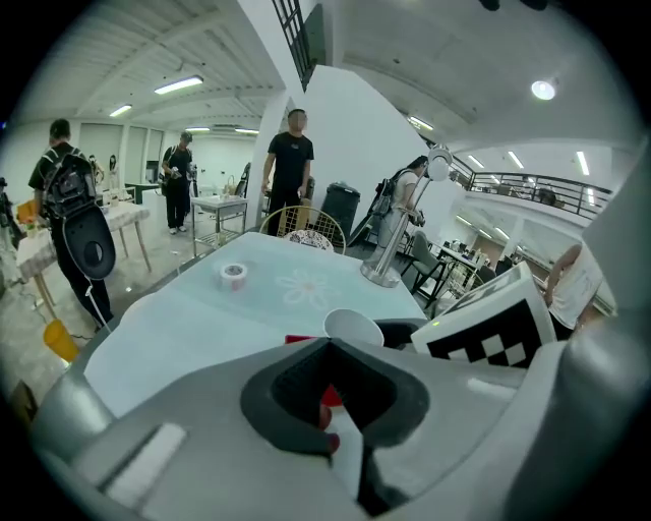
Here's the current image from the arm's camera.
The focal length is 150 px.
The cup seen at (x=354, y=327) is at a depth of 0.6 feet.
The surface at (x=235, y=152) has a depth from the camera of 11.7 feet.
In this image, the depth of the surface at (x=346, y=209) is roughly 8.1 feet.
From the viewpoint of this photo, the surface at (x=374, y=123) is 7.4 feet away.
Subtracting the depth of the surface at (x=327, y=141) from that of the surface at (x=249, y=142) gives 3.5 feet.
In this photo, of the surface at (x=383, y=174) and the surface at (x=260, y=128), the more distant one is the surface at (x=383, y=174).
The Euclidean distance from the surface at (x=327, y=141) to the cup seen at (x=354, y=327) measures 10.6 feet.
The Euclidean distance from the surface at (x=249, y=142) to the surface at (x=235, y=152) measures 1.7 feet.
